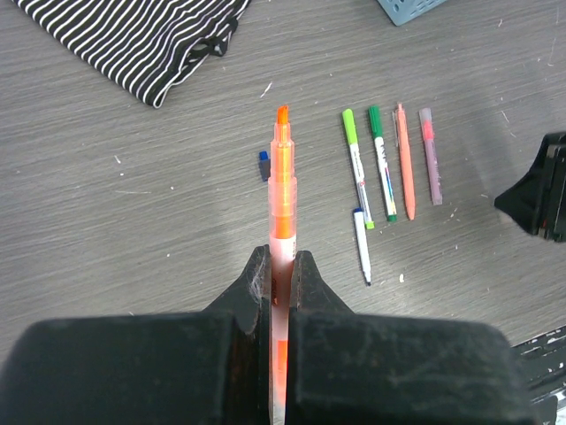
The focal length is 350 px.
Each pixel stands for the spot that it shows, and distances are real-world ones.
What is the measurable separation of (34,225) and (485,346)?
0.425 metres

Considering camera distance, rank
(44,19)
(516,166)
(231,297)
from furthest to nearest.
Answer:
(516,166) > (44,19) > (231,297)

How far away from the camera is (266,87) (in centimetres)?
41.1

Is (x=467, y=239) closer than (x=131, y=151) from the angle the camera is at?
No

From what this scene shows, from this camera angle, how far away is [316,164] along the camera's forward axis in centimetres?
40.3

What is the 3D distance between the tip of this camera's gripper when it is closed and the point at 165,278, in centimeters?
25.0

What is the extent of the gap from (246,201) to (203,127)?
0.097 meters

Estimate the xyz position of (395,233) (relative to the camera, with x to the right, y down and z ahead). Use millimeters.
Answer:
(130, 22, 401)

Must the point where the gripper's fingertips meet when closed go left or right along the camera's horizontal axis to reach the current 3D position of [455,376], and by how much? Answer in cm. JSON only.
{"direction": "right", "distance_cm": 1.8}

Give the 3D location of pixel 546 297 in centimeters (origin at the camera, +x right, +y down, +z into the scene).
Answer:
(31.7, 10.1, 41.2)

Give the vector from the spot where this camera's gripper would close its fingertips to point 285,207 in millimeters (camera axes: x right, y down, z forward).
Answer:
(3, -19, -33)

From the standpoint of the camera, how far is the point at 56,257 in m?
0.352

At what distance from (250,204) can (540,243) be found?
359 mm

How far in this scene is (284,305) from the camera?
0.121 m

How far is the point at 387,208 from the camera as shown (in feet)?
1.306

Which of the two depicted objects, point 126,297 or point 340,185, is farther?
point 340,185

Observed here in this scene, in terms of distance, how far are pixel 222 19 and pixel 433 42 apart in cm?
27.3

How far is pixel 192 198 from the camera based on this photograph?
37.9 centimetres

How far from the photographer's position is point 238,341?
0.043 metres

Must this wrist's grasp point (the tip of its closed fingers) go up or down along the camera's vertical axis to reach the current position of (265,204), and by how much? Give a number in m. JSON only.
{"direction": "up", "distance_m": 0.027}

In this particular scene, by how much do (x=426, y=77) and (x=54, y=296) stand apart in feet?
1.631

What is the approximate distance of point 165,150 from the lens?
15.10 inches

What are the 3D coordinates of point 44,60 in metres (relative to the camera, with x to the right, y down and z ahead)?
(-0.267, -0.171, 0.383)

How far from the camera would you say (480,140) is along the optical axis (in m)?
0.435

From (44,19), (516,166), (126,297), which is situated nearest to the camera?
(126,297)

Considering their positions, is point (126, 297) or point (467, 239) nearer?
point (126, 297)

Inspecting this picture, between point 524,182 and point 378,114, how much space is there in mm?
170
